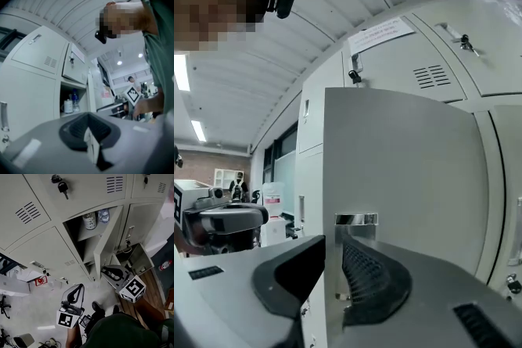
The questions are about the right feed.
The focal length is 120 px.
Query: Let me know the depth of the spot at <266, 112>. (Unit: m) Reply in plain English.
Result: About 2.02 metres from the camera.
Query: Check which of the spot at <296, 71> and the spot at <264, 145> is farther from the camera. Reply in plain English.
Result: It would be the spot at <264, 145>.
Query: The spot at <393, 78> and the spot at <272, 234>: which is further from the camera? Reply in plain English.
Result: The spot at <272, 234>.
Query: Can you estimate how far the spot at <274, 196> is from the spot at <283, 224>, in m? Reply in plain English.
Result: I'd say 0.39 metres.
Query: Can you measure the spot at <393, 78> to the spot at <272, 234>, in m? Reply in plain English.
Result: Estimated: 1.74 metres.
